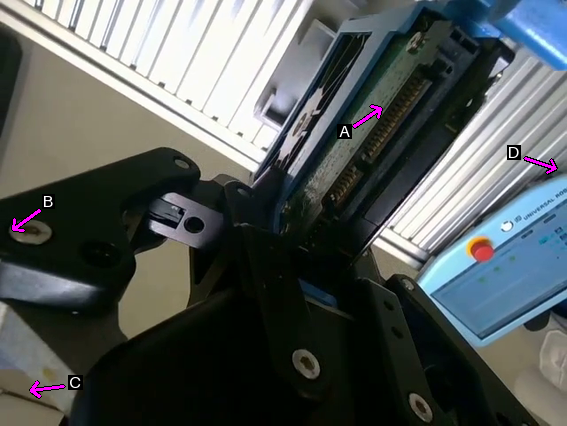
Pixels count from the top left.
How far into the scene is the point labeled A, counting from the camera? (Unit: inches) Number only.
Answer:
4.2
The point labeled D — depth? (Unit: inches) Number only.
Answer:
20.0
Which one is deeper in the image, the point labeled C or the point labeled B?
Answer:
point labeled C
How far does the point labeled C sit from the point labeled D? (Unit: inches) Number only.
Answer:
105.5
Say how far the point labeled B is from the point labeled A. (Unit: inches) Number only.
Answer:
3.8
